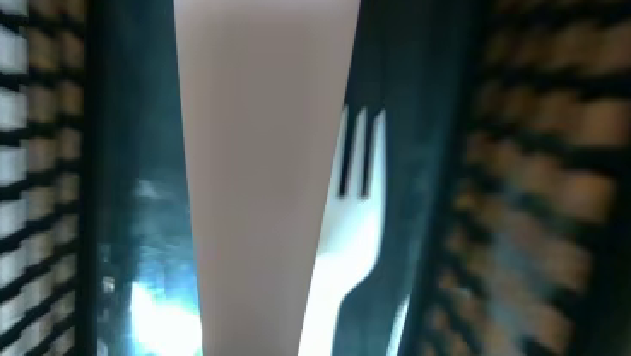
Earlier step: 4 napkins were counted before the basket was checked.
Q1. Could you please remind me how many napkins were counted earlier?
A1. 4 napkins

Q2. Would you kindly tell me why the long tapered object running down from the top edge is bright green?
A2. It isn't bright green; it is a plain pinkish-beige.

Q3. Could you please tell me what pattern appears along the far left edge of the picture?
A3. A dark grid or lattice

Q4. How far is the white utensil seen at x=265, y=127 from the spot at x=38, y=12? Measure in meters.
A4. 0.084 m.

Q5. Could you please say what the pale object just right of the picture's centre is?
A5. A fork

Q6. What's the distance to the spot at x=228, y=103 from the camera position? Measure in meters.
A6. 0.074 m.

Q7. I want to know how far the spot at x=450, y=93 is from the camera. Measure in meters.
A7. 0.169 m.

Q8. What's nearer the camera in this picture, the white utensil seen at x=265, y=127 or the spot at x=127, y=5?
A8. The white utensil seen at x=265, y=127.

